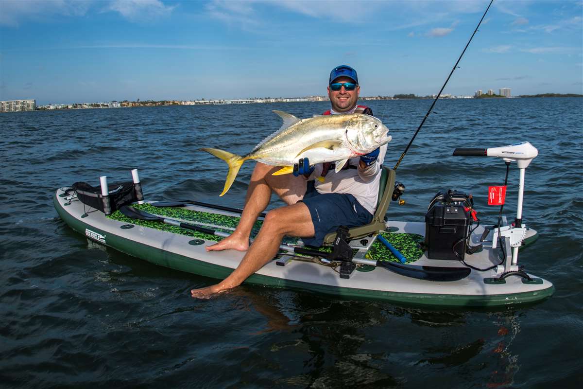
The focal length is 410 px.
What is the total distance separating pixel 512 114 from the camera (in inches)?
1681

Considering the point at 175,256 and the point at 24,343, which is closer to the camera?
the point at 24,343

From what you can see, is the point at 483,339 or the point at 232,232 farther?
the point at 232,232

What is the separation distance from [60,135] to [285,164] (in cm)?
2821

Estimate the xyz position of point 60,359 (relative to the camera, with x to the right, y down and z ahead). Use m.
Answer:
(-2.20, 1.57, 3.86)

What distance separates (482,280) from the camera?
14.4 feet

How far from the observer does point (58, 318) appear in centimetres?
457

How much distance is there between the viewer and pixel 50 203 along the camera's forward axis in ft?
32.0

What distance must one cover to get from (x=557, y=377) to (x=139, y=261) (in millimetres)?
5246

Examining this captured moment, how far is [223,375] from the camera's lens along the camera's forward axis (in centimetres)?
355

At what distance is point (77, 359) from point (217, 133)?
76.9 feet

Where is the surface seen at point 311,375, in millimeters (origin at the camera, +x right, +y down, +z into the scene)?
(170, 1556, 3492)

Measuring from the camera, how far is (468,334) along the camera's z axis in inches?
157

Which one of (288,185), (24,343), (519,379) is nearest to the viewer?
(519,379)

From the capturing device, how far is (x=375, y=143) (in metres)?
3.76

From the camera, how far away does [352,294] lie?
4.59m

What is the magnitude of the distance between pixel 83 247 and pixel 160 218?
4.50 ft

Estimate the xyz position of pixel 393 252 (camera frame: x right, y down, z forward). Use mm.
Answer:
(1282, 731, 5102)

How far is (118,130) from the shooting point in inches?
1292

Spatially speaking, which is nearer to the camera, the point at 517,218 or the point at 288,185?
the point at 517,218

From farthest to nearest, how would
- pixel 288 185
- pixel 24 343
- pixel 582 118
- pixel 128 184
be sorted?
pixel 582 118, pixel 128 184, pixel 288 185, pixel 24 343

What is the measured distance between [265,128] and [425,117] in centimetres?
2481

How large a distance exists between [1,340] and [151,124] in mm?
38105
